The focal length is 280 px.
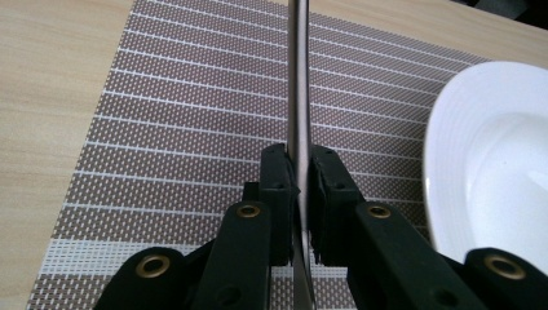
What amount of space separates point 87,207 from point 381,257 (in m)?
0.101

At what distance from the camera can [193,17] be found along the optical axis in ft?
0.511

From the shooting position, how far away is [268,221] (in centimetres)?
6.7

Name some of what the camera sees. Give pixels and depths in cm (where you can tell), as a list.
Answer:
- placemat (195, 129): 12.7 cm
- knife (297, 97)

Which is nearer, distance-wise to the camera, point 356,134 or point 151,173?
point 151,173

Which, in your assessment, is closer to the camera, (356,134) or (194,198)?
(194,198)

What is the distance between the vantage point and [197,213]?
0.112 m

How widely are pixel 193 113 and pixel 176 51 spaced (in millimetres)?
38

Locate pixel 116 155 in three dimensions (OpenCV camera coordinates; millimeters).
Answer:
(-64, 0, 113)

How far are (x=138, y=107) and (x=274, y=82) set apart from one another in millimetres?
69

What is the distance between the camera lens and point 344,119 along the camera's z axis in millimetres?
154

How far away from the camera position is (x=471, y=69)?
0.146m

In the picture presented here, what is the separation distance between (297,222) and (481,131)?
4.68 inches

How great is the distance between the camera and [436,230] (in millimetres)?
97

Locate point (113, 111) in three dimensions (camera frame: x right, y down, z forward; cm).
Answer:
(-6.9, -1.9, 12.0)

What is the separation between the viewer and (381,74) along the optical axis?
0.588ft

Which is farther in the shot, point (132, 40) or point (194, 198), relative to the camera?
point (132, 40)

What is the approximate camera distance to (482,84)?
0.147m
